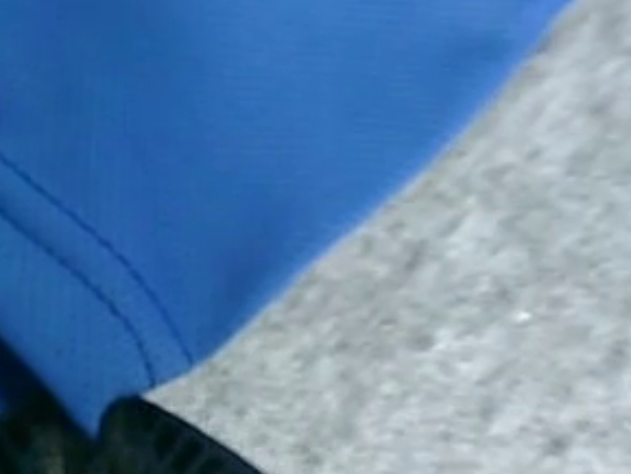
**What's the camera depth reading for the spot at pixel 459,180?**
7.3 inches

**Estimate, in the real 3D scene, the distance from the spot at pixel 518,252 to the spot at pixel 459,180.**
0.7 inches

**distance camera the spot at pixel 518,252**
7.4 inches

